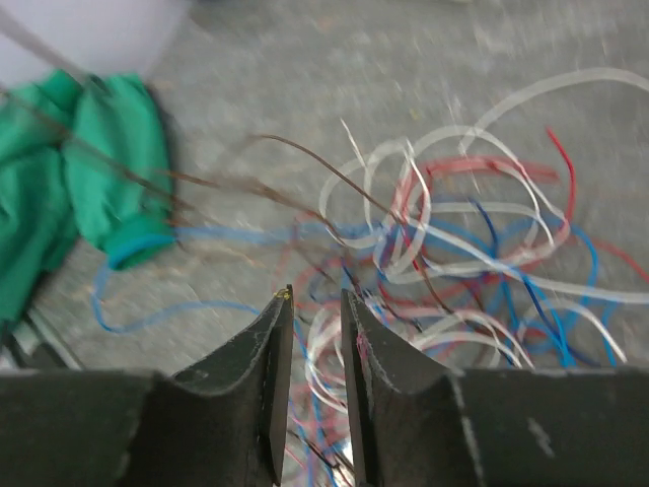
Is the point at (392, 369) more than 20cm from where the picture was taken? no
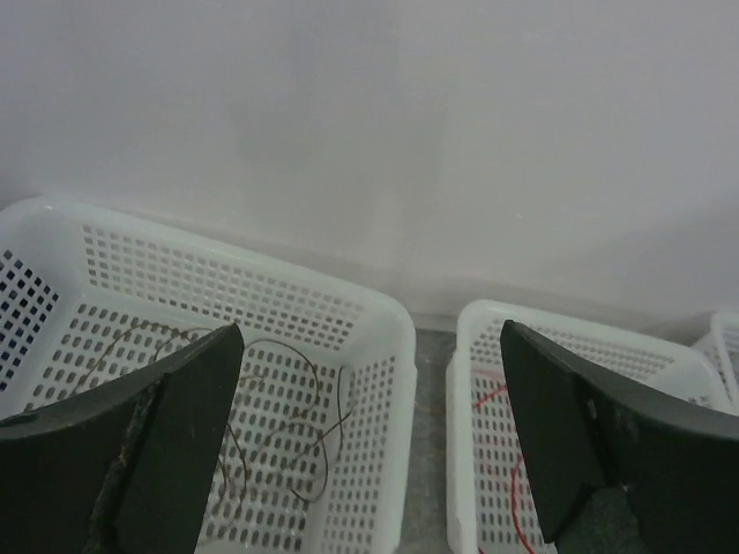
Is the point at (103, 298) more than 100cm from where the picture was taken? no
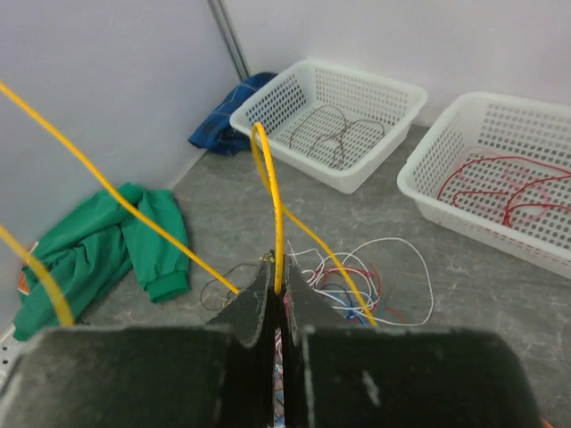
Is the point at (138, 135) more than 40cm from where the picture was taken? yes
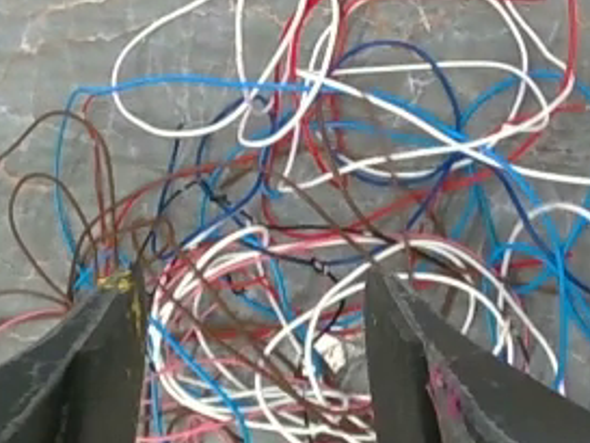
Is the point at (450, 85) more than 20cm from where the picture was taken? yes
